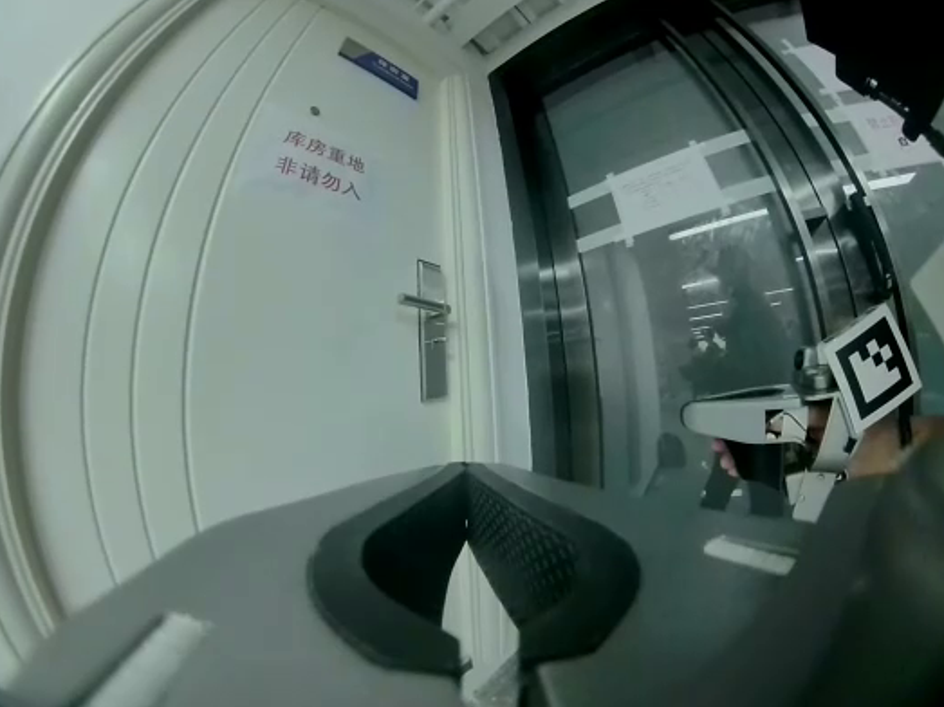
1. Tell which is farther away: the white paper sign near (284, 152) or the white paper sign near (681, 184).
the white paper sign near (681, 184)
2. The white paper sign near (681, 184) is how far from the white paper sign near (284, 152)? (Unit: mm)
1079 millimeters
